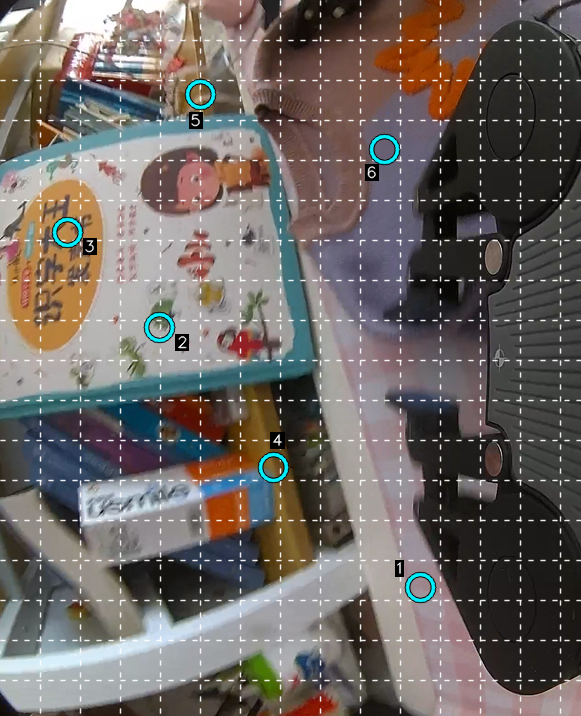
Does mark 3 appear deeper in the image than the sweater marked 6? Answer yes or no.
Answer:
Yes.
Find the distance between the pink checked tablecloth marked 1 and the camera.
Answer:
18.9 cm.
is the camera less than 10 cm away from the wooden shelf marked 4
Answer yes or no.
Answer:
No.
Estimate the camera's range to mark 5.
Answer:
30.6 cm.
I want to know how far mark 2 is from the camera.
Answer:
22.6 cm.
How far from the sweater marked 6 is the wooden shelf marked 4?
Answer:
22.8 cm.
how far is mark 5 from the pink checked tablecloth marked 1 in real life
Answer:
52.1 cm.
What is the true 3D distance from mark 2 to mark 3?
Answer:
11.6 cm.
